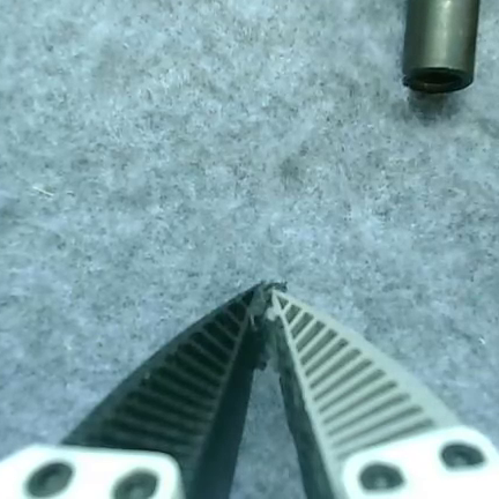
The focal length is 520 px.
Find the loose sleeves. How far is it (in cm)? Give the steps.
Location: (442, 16)
Edge pixels: (407, 15), (477, 20)
Span in the image = sqrt((477 - 407)^2 + (20 - 15)^2) = 70 px
Real span ≈ 1.7 cm
Distance = focal length * real span / span in the image = 520 * 1.7 / 70 = 12.6 cm
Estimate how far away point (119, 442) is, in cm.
8.1
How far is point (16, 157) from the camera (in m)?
0.142
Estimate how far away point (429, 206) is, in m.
0.137
